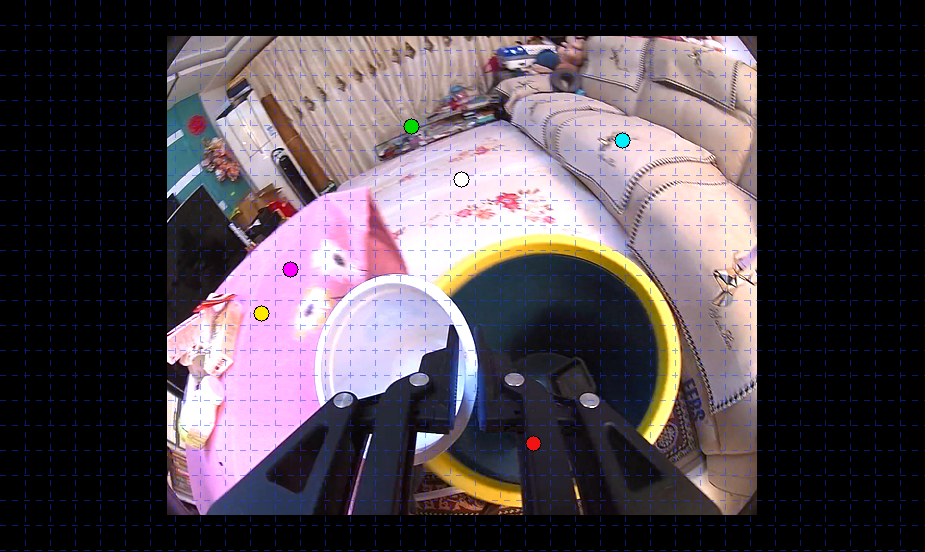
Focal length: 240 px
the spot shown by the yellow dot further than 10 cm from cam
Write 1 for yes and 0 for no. 1
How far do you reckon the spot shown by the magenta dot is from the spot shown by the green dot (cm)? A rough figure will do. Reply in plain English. Close to 253 cm.
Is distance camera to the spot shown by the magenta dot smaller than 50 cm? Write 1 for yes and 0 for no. 1
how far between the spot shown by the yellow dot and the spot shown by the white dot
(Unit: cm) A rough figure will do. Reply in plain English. Best guess: 129 cm.
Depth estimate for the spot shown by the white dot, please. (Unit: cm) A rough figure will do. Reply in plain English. Estimated at 134 cm.
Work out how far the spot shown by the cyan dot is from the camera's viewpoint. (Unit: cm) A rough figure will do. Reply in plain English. 63 cm from the camera.
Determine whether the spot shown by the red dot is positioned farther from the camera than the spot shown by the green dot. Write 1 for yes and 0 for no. 0
